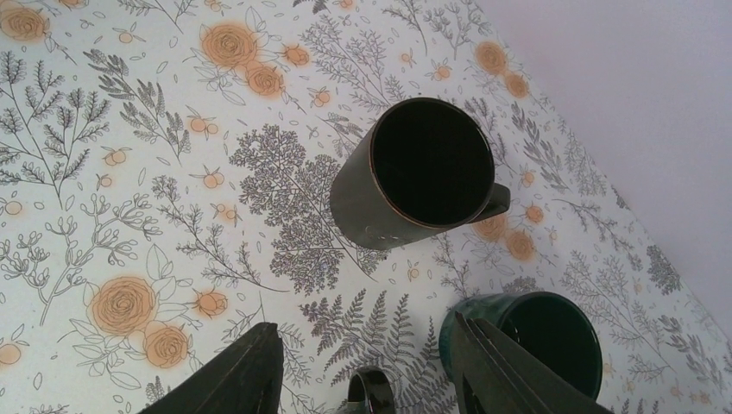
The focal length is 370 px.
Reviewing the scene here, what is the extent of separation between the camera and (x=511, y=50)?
41.0 centimetres

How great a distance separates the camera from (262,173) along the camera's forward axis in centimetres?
29.9

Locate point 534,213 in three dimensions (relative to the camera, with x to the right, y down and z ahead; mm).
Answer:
(168, 3, 371)

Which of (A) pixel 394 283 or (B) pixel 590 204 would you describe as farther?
(B) pixel 590 204

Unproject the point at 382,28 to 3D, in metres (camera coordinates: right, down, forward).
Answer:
(0.015, -0.179, 0.364)

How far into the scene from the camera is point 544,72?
0.397m

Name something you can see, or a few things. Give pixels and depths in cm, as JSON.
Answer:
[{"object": "tall dark mug", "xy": [426, 177], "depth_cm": 28.1}, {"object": "dark green mug", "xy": [539, 345], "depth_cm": 29.5}, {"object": "dark mug handle", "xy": [373, 395], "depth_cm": 21.7}]

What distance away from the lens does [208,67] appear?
11.97 inches

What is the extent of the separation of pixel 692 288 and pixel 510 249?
23.9cm

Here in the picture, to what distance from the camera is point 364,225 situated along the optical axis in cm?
25.9

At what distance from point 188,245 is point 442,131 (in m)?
0.199

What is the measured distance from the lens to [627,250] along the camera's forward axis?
397 mm

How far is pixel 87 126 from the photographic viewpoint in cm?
26.8

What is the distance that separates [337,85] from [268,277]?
0.179 m

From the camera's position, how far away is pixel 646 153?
36.5 centimetres

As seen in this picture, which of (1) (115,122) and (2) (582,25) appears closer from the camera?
(1) (115,122)

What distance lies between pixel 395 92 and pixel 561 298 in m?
0.226

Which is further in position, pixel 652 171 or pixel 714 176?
pixel 652 171
